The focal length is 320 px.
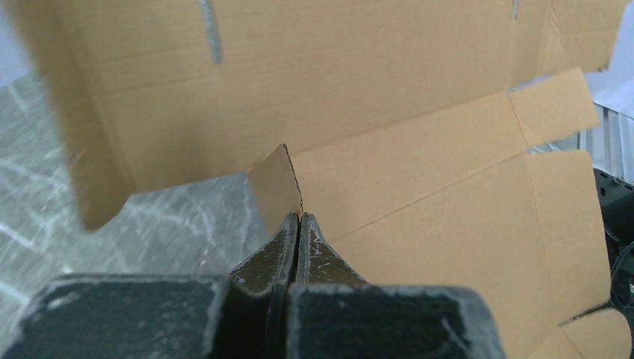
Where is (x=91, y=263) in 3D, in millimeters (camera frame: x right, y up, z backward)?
(-208, -76, -295)

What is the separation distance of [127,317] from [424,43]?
0.780 feet

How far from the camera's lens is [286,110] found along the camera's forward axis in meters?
0.197

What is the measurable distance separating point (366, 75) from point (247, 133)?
87 mm

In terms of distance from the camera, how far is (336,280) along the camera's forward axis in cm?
7.5

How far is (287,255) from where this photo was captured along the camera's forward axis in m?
0.093

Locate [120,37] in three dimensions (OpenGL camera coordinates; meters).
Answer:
(-0.095, 0.070, -0.156)

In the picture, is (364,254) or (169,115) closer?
(169,115)

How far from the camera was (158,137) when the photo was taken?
173 mm

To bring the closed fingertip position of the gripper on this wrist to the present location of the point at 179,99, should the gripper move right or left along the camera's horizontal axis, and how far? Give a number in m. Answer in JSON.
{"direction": "left", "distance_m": 0.067}

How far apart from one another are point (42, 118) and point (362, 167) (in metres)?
0.391

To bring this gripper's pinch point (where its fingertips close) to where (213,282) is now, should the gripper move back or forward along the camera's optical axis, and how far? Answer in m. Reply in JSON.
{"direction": "back", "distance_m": 0.115}

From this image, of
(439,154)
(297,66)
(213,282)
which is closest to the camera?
(213,282)

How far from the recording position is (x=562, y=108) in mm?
255

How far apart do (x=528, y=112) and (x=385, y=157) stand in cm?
12.8

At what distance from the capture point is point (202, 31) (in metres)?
0.168

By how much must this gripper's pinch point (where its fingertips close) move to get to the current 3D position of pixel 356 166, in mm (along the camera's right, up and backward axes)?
(34, 28, -70)

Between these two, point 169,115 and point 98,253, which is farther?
point 98,253

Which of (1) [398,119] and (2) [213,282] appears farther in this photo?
(1) [398,119]

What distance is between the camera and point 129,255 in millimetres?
305

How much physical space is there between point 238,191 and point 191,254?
0.277 feet

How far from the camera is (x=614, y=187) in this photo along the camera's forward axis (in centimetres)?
45.7

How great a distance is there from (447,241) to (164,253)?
0.256 m

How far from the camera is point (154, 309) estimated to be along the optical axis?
1.26 inches

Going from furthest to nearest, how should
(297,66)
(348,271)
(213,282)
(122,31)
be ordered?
(297,66) > (122,31) > (348,271) > (213,282)

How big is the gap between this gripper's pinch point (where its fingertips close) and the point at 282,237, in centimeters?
4.1

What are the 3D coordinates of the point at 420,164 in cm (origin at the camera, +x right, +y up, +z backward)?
(7.5, 1.2, -23.3)
